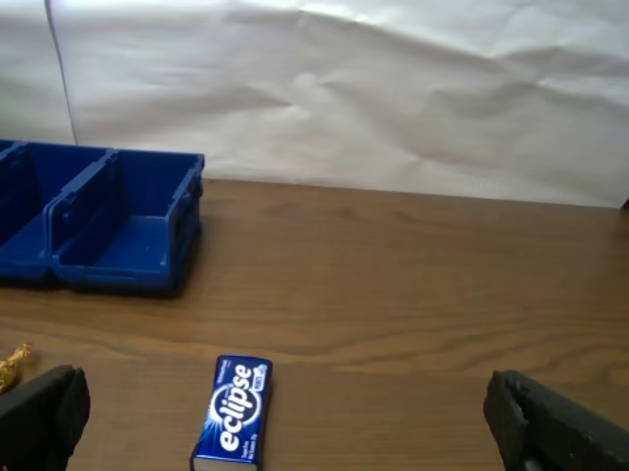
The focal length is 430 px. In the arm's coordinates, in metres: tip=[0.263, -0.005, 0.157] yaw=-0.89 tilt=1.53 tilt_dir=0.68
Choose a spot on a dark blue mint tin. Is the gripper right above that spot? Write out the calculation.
Dark blue mint tin: pixel (228, 449)
Spot straight below the gripper: below the picture
Offset right in the picture ~ -0.027 m
Offset up in the picture ~ 0.072 m
Picture right, in the arm's axes = (cos(yaw), sin(yaw)) = (cos(-0.89), sin(-0.89)) = (0.629, -0.777)
Picture up, in the arm's axes = (-sin(yaw), cos(yaw)) = (0.777, 0.629)
Move = offset right * picture right + offset up * picture up = -0.027 * (0.629, -0.777) + 0.072 * (0.777, 0.629) = (0.039, 0.066) m
New position = tip + move = (0.263, -0.005) + (0.039, 0.066) = (0.302, 0.061) m
Length of the move = sqrt(0.039**2 + 0.066**2) = 0.077 m
Lined up (within 0.02 m)? 0.077 >= 0.02, so no
